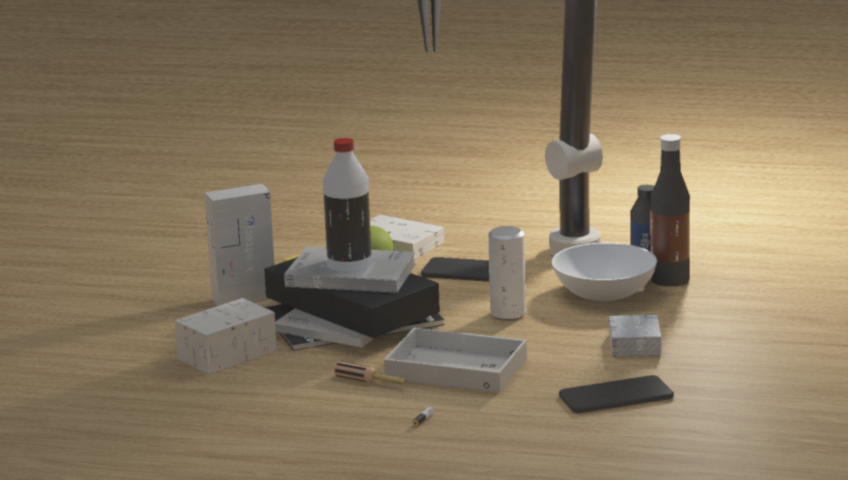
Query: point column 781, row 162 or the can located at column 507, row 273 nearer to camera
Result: The can located at column 507, row 273
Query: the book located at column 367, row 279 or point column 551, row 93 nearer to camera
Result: The book located at column 367, row 279
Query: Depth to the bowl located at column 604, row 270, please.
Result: 3.59 meters
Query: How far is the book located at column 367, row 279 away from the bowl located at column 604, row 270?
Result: 0.42 meters
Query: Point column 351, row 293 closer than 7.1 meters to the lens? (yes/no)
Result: Yes
